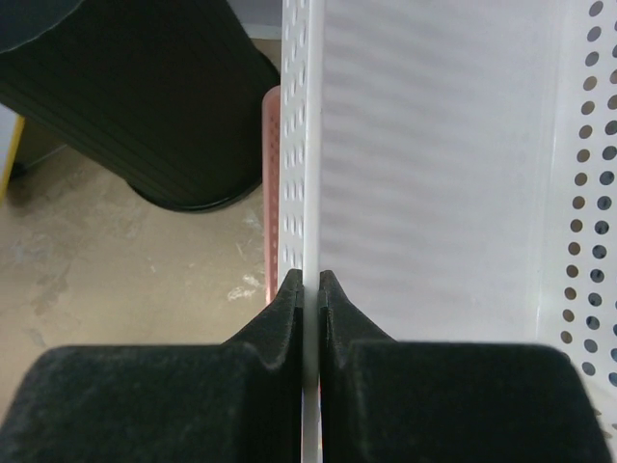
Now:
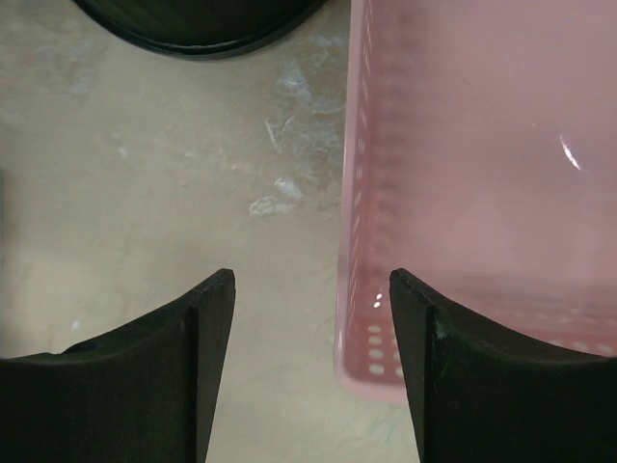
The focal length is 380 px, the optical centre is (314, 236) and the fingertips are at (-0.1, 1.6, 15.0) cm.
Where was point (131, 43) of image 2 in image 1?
[162, 208]
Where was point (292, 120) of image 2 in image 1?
[251, 240]
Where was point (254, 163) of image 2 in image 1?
[230, 268]
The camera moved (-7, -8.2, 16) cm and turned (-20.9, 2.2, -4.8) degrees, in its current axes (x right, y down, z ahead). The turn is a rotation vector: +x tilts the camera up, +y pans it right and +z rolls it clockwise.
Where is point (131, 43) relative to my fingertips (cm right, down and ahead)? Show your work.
Match in image 1: (162, 208)
Lens distortion: small
Without the rotation = (162, 208) rotated by (20.9, -2.2, 4.8) degrees = (136, 40)
Shift in x = 136 - 131 = 5 px, too small to triangulate
Depth: about 25.4 cm
Right of the camera: about -12.4 cm
Down from the camera: about -13.1 cm
From the fingertips = (right, down, depth) - fingertips = (-12.4, -13.1, 25.4) - (-0.1, 1.6, 15.0) = (-12.3, -14.7, 10.4) cm
Would the fingertips close on that exact spot? no
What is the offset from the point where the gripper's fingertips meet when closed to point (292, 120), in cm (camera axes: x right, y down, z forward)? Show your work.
Match in image 1: (251, 240)
Lens distortion: small
Without the rotation = (251, 240) rotated by (20.9, -2.2, 4.8) degrees = (237, 88)
Shift in x = 237 - 292 = -55 px
Pixels from centre = 237 - 314 = -77 px
Depth = (focal length * move right - pixels from centre * move ahead) / shift = (380 * (-7) - (-77) * 16) / (-55) = (-2660 - (-1232)) / (-55) = -1428 / (-55) = 26.0 cm
Right of the camera = (x - centre x) * depth / focal length = (292 - 314) * 26.0 / 380 = -1.5 cm
Down from the camera = (y - centre y) * depth / focal length = (120 - 236) * 26.0 / 380 = -7.9 cm
From the fingertips = (right, down, depth) - fingertips = (-1.5, -7.9, 26.0) - (-0.1, 1.6, 15.0) = (-1.4, -9.5, 11.0) cm
Would the fingertips close on that exact spot? no
